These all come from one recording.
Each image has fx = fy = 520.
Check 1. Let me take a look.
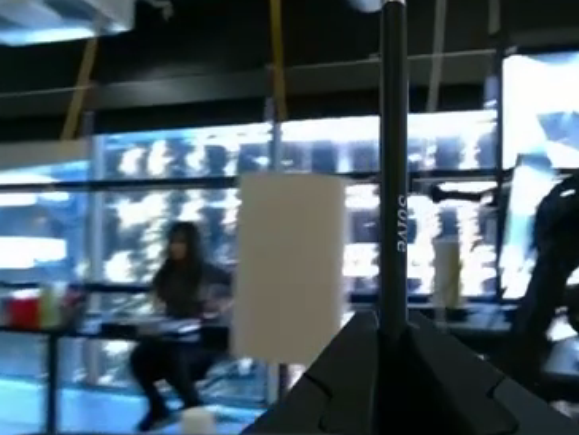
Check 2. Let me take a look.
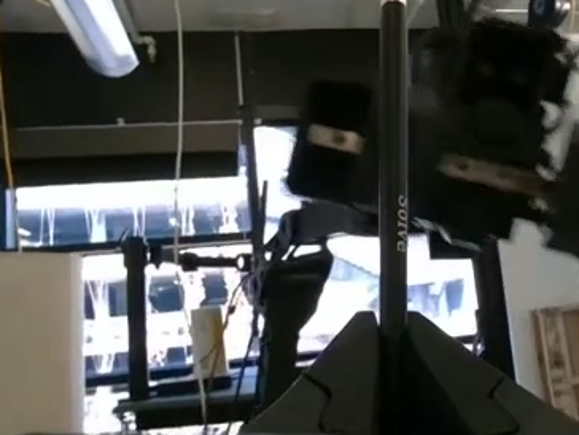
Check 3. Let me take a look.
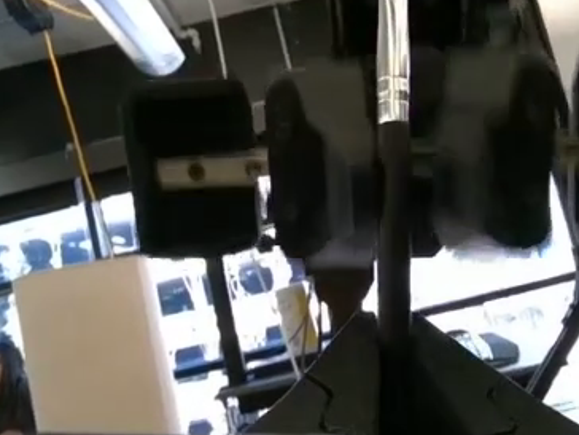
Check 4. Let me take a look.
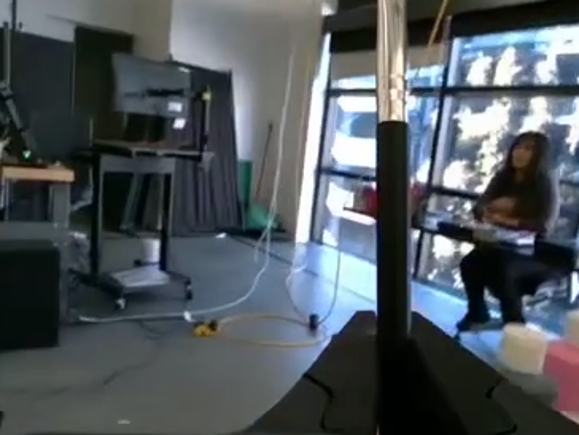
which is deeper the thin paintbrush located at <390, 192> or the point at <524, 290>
point at <524, 290>
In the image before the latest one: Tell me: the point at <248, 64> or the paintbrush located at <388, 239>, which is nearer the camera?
paintbrush located at <388, 239>
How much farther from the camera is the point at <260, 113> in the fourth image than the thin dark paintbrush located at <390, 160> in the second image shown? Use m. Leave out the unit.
5.25
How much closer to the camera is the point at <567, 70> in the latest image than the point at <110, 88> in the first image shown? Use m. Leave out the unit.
0.81
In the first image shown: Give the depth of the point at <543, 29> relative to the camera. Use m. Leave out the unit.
3.13
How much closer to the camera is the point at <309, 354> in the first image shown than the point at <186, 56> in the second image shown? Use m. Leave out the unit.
2.97
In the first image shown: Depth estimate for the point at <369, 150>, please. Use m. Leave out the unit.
3.54
